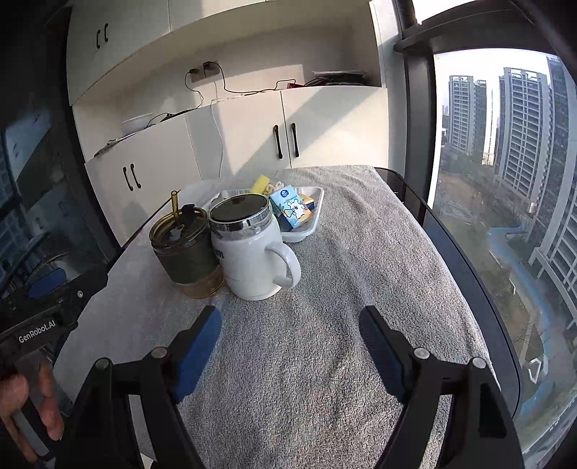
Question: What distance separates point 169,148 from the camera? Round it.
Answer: ~30 inches.

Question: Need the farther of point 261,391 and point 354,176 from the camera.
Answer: Point 354,176.

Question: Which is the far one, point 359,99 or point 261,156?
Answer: Point 261,156.

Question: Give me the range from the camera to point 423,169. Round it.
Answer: ~27 inches.

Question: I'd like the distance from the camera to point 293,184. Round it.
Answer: ~23 inches.

